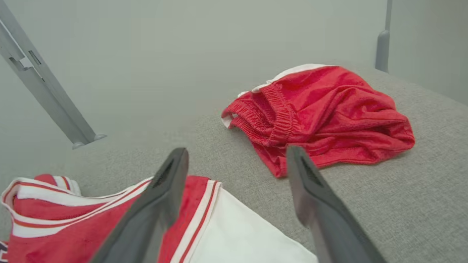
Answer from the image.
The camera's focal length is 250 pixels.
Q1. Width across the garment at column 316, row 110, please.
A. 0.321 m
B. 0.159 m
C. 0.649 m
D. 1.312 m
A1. B. 0.159 m

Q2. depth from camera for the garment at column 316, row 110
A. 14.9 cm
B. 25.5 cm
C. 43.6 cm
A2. B. 25.5 cm

